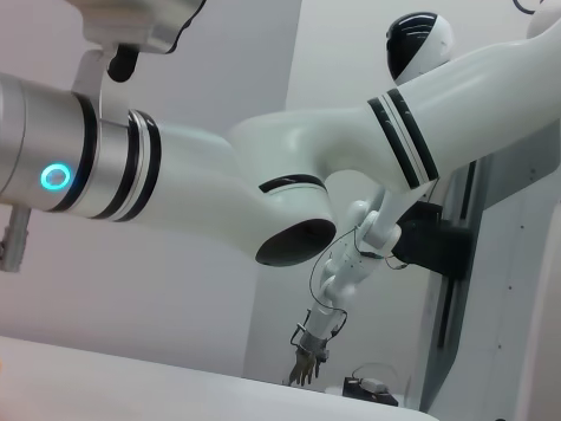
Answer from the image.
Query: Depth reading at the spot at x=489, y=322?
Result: approximately 1.91 m
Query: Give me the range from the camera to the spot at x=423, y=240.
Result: approximately 1.90 m
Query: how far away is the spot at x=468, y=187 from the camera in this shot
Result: approximately 1.92 m
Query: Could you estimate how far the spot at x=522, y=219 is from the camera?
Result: approximately 1.89 m
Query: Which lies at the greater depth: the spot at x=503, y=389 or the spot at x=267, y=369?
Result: the spot at x=267, y=369
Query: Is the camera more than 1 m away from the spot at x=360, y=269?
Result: yep
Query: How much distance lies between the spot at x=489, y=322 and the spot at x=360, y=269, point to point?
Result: approximately 0.38 m
